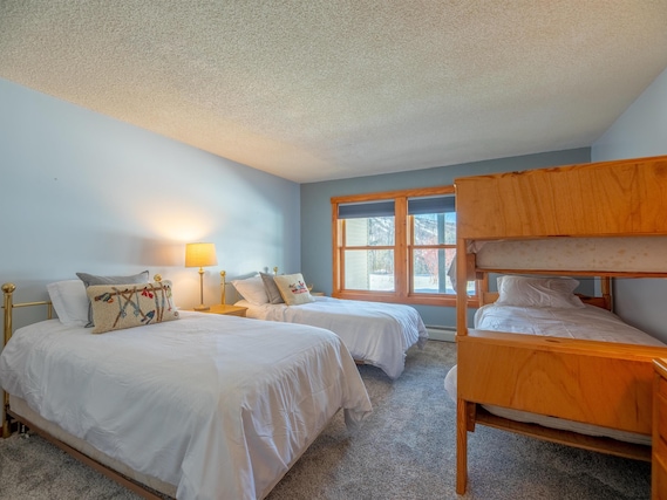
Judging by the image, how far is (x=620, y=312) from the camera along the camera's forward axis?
8.96 ft

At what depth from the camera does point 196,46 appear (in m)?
1.77

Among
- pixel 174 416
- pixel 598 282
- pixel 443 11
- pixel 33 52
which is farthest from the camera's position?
pixel 598 282

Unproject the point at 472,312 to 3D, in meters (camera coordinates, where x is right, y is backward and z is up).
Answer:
(1.96, -3.84, -0.87)

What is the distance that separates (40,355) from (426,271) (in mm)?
4091

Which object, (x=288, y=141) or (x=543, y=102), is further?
(x=288, y=141)

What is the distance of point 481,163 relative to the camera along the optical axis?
3827 mm

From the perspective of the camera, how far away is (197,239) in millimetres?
3485

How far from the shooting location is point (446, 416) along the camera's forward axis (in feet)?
6.93

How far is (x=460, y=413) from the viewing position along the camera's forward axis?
4.74 ft

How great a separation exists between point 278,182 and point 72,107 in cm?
261

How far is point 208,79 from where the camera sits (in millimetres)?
2095

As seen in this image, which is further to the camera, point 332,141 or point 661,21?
point 332,141

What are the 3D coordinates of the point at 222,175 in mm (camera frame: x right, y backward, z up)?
(-1442, -3808, 985)

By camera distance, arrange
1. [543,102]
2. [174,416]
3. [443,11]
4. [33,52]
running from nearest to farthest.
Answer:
[174,416] → [443,11] → [33,52] → [543,102]

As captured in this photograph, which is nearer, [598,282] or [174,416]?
[174,416]

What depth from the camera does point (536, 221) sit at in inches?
48.7

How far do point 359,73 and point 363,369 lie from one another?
2.83 m

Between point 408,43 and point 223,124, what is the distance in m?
1.91

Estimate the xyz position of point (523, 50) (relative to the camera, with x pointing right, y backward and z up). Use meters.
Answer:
(1.21, -1.72, 1.26)

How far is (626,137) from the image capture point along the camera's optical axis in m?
2.45

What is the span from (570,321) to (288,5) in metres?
2.97

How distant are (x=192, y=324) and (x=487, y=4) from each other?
8.92 feet
